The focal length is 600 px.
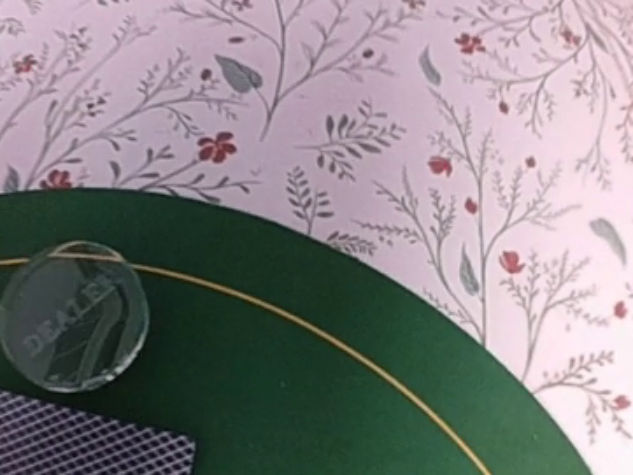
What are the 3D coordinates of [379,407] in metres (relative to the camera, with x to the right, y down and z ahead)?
(0.024, 0.062, 0.213)

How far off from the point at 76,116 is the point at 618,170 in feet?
0.914

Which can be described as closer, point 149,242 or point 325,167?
point 149,242

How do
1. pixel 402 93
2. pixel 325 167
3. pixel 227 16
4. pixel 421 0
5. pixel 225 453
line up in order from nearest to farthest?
pixel 225 453 → pixel 325 167 → pixel 402 93 → pixel 227 16 → pixel 421 0

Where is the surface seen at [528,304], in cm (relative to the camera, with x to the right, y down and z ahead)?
(9.0, 2.7, 24.3)

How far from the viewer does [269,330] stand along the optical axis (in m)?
0.225

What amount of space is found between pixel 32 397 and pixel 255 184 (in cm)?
12.9

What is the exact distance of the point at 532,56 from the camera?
329 mm

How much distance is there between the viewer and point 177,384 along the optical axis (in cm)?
20.9

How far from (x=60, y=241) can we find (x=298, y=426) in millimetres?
125

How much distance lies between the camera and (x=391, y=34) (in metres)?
0.325

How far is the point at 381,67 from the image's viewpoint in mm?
308

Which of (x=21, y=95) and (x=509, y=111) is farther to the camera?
(x=509, y=111)

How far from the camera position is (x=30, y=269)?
21.9 centimetres

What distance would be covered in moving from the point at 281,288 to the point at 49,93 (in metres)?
0.161

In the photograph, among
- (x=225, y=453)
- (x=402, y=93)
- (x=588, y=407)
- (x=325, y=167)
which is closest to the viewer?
(x=225, y=453)

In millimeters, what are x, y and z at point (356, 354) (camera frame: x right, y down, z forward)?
(15, 44, 223)

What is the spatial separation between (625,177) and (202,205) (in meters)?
0.216

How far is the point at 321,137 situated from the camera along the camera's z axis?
0.278 metres

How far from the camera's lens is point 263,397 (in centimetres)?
21.1

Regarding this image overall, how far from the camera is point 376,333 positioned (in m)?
0.228

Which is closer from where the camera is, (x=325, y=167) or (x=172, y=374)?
(x=172, y=374)

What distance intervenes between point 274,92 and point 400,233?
98 millimetres
